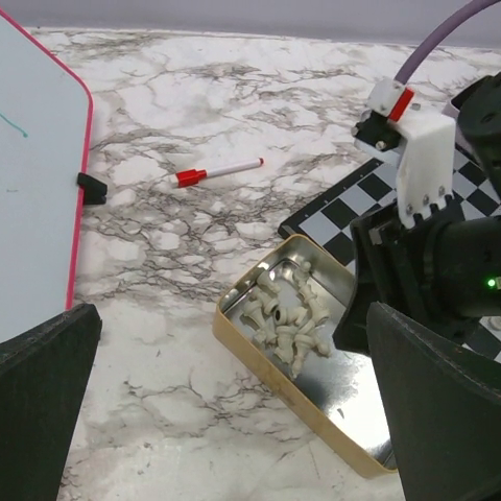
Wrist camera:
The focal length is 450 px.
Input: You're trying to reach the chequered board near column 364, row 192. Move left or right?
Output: Right.
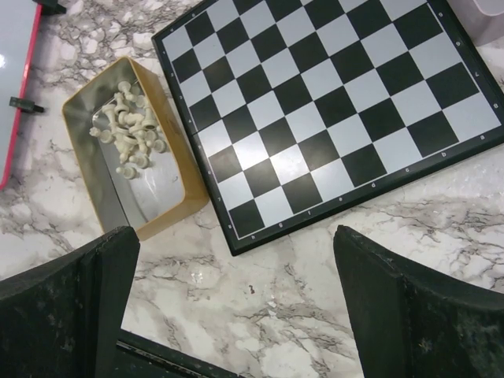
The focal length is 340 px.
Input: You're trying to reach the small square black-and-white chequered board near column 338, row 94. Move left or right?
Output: Right.
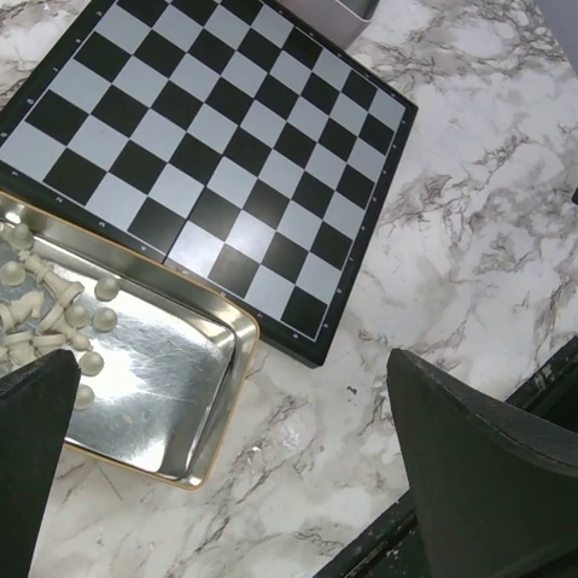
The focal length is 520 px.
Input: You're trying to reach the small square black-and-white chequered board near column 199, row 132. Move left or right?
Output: Left.
